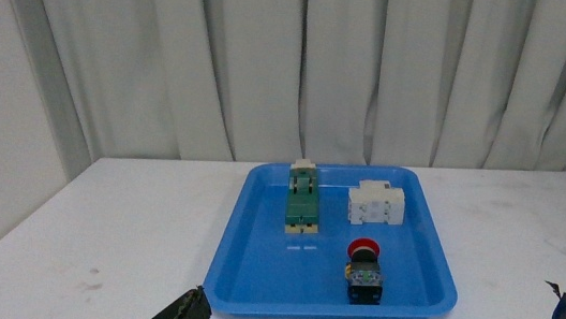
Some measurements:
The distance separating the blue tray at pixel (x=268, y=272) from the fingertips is 0.416 metres.
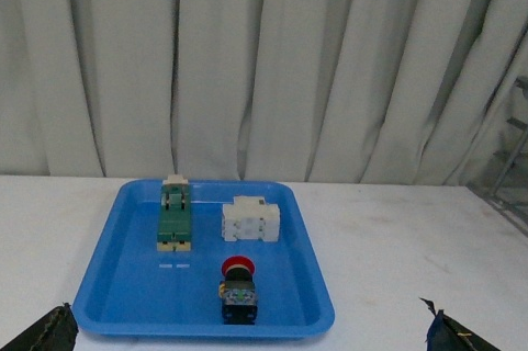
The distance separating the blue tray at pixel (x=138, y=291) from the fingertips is 0.414 metres.
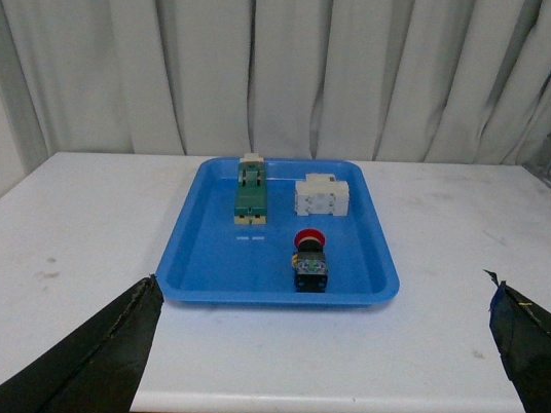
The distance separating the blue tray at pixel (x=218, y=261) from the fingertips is 0.416 metres.
